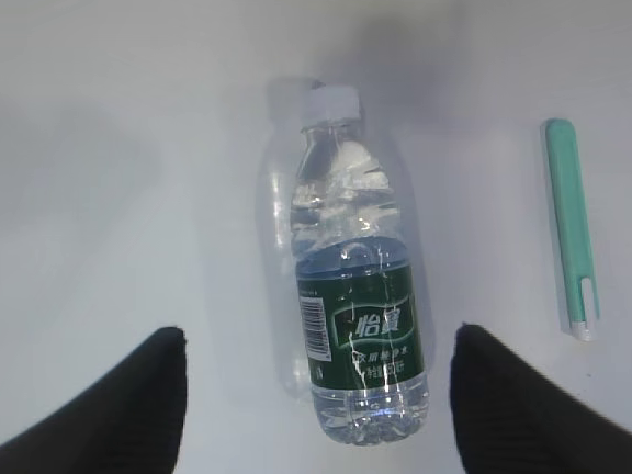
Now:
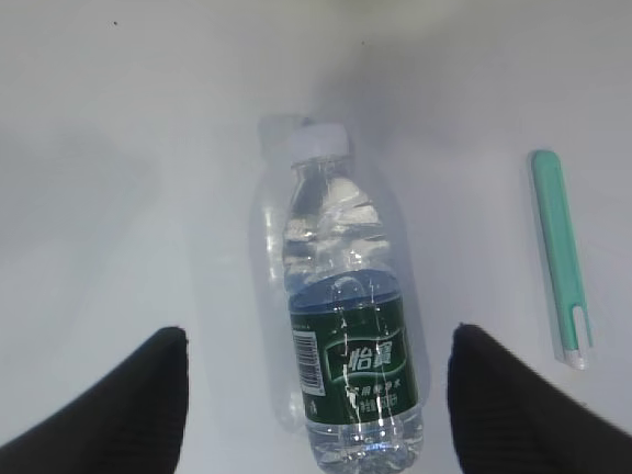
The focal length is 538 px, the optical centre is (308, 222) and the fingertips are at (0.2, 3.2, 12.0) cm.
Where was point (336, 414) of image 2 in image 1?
[342, 379]
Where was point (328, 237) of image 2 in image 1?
[336, 204]
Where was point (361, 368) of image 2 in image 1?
[368, 334]
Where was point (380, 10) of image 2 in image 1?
out of view
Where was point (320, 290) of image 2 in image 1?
[328, 256]
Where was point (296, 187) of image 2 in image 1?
[305, 151]
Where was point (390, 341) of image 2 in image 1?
[398, 308]
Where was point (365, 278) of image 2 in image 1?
[374, 244]
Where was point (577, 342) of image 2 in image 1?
[585, 314]
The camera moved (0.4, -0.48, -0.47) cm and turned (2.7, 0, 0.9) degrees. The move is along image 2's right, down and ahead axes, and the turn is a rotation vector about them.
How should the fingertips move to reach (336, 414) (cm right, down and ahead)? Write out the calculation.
In image 1: (342, 379)
Lens distortion: small
Corrected for the turn = (342, 379) rotated by (-2.7, 0, -0.9) degrees = (345, 406)
Disparity in x = 345 - 336 = 9 px, too small to triangulate
Estimated depth: about 25.9 cm
Right of the camera = (x - centre x) * depth / focal length = (336 - 308) * 25.9 / 538 = 1.3 cm
Down from the camera = (y - centre y) * depth / focal length = (414 - 222) * 25.9 / 538 = 9.2 cm
Offset = (right, down, depth) - fingertips = (1.3, 9.2, 25.9) - (0.2, 3.2, 12.0) = (1.1, 6.0, 13.9) cm
Between the fingers? no
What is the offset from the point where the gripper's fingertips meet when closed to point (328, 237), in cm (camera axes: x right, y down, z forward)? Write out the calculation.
In image 1: (336, 204)
Lens distortion: small
Corrected for the turn = (336, 204) rotated by (-2.7, 0, -0.9) degrees = (336, 229)
Disparity in x = 336 - 328 = 8 px, too small to triangulate
Estimated depth: about 28.1 cm
Right of the camera = (x - centre x) * depth / focal length = (328 - 308) * 28.1 / 538 = 1.0 cm
Down from the camera = (y - centre y) * depth / focal length = (237 - 222) * 28.1 / 538 = 0.8 cm
Offset = (right, down, depth) - fingertips = (1.0, 0.8, 28.1) - (0.2, 3.2, 12.0) = (0.8, -2.4, 16.1) cm
Between the fingers? no
